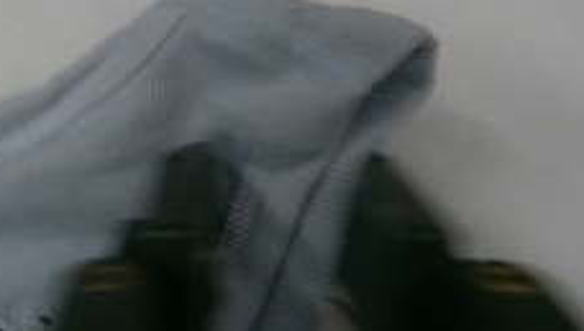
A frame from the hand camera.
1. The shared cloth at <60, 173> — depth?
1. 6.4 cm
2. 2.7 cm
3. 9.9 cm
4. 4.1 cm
3.
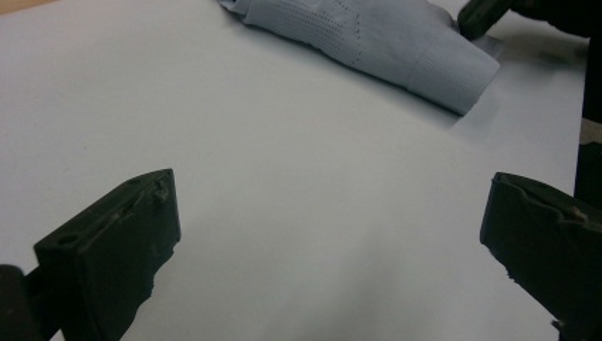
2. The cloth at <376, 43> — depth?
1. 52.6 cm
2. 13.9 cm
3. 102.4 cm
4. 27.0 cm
4.
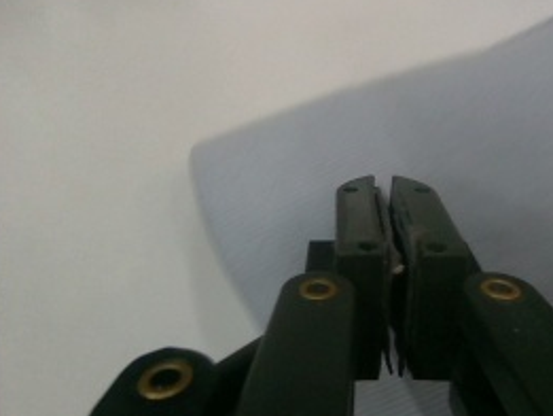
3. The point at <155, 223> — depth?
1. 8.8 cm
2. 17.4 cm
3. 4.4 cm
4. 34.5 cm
2.
